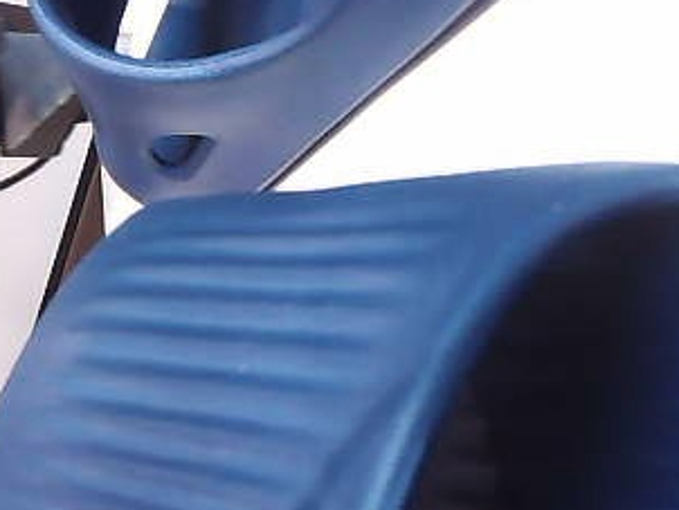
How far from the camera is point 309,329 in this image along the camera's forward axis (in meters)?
0.12

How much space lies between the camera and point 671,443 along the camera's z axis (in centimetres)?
14.7

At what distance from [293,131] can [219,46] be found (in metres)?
0.07

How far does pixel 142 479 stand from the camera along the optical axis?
0.13 m

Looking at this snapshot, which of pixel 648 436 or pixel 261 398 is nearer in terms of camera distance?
pixel 261 398

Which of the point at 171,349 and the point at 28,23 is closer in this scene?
the point at 171,349

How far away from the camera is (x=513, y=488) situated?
0.17m

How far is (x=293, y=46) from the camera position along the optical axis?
24.5cm

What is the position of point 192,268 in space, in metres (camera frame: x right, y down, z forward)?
(-0.020, 0.002, 0.144)

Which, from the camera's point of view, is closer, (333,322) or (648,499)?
(333,322)

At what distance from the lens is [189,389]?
130 millimetres

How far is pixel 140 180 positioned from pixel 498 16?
0.17 m

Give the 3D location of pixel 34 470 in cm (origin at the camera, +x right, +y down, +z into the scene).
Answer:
(-4.2, 3.0, 14.4)

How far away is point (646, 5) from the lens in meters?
0.17

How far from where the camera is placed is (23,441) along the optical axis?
0.487 feet

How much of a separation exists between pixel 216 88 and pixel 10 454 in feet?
0.45

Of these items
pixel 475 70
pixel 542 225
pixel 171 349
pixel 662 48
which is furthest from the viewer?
pixel 475 70

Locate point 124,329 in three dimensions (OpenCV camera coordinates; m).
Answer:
(-0.030, 0.010, 0.144)

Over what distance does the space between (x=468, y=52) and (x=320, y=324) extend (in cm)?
12.5

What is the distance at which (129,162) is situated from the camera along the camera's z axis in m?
0.34

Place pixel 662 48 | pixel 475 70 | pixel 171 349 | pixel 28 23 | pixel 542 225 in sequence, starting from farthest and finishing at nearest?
1. pixel 28 23
2. pixel 475 70
3. pixel 662 48
4. pixel 171 349
5. pixel 542 225

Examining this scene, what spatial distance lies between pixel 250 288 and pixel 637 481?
66 mm

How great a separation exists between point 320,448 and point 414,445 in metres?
0.01
